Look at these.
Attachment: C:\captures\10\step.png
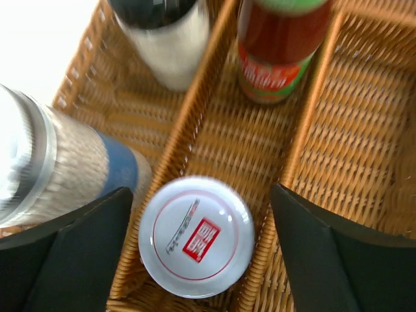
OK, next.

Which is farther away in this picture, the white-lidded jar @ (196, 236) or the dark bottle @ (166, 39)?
The dark bottle.
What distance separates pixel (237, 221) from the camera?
Around 131 mm.
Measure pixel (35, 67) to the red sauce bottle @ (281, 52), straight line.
Around 274 mm.
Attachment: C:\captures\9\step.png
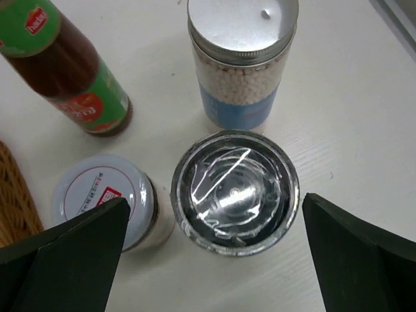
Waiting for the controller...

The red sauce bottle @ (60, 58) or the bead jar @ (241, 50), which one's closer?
The bead jar.
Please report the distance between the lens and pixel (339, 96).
Around 298 mm.
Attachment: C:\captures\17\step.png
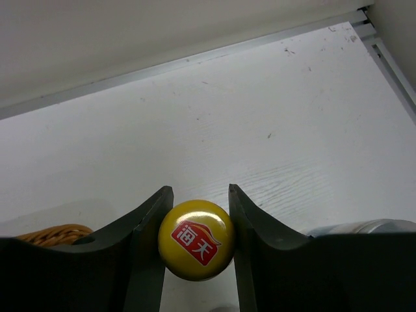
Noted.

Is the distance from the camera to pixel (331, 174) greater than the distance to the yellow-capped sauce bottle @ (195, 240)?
Yes.
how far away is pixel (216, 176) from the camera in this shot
Around 317 mm.
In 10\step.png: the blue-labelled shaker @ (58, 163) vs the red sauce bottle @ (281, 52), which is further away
The red sauce bottle.
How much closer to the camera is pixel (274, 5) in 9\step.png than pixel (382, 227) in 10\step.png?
49 mm.
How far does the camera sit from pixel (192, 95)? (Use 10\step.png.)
Around 191 mm.
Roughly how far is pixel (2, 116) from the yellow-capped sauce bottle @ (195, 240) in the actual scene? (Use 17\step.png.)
Around 390 mm.
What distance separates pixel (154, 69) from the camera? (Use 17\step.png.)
Around 375 mm.
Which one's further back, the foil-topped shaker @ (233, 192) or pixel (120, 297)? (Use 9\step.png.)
Pixel (120, 297).
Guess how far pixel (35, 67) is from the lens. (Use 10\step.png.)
Around 282 mm.
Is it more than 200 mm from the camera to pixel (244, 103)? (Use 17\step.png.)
Yes.
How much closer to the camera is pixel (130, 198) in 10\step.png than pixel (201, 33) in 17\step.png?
206 mm.
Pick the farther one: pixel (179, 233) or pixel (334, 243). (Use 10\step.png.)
Pixel (179, 233).
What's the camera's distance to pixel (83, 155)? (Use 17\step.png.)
Around 331 mm.
